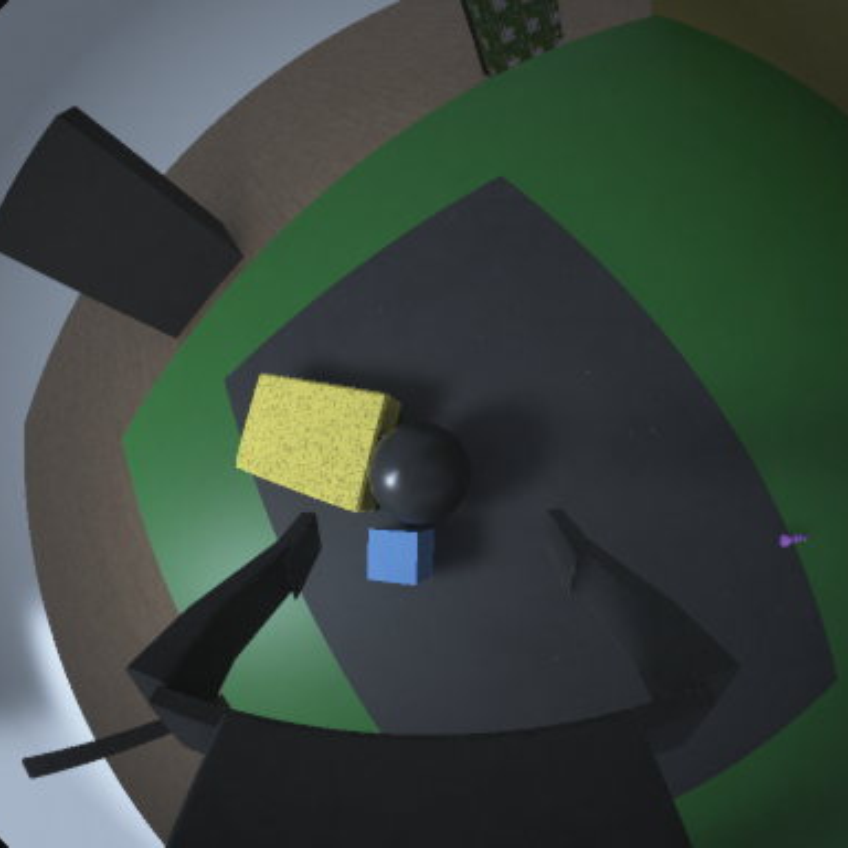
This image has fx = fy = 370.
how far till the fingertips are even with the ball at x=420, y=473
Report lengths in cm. 4.1 centimeters
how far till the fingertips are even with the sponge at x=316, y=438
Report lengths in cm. 9.6 centimeters
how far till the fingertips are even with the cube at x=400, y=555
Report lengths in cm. 4.9 centimeters
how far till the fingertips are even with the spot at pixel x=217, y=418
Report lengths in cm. 17.3 centimeters
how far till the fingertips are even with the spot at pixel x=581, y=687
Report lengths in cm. 0.7 centimeters
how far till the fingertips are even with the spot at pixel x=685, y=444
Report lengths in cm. 5.5 centimeters
